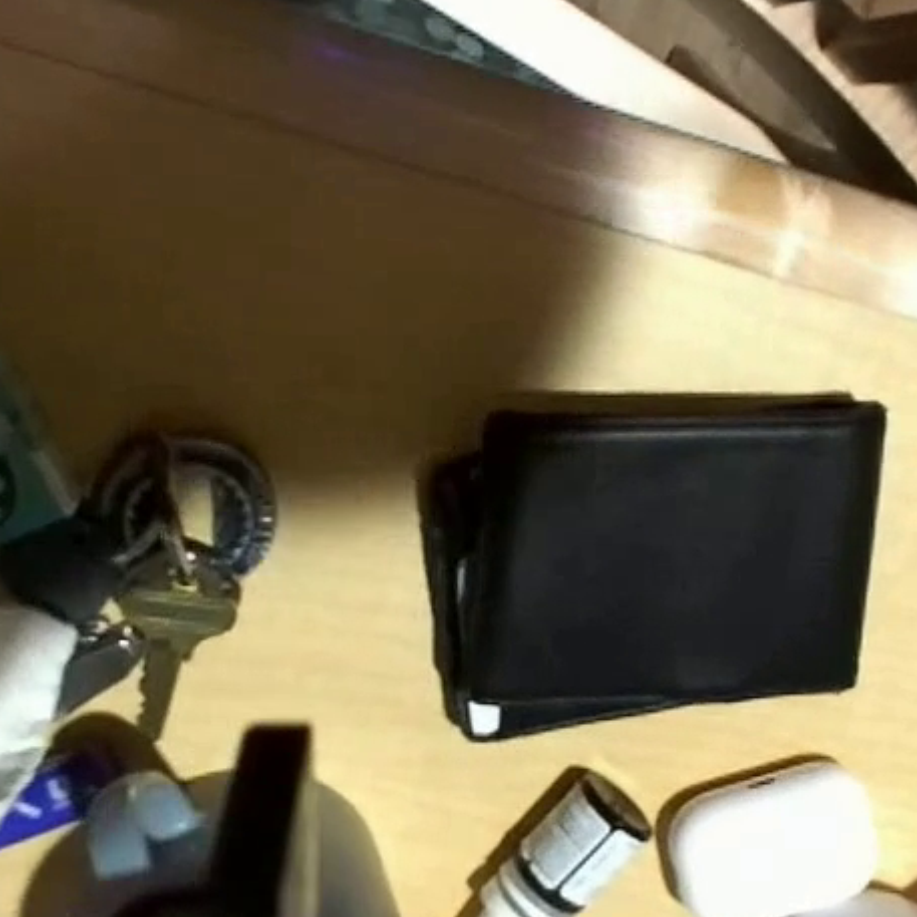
[request] So how far away from us is the black leather wallet at <647, 534> in this picture? No need to be exact. Reply in plain English.
[reply] The black leather wallet at <647, 534> is at a depth of 38 centimeters.
[request] Please tell me how long the black leather wallet at <647, 534> is. No need to be exact. Reply in plain English.
[reply] End to end, the black leather wallet at <647, 534> spans about 12 centimeters.
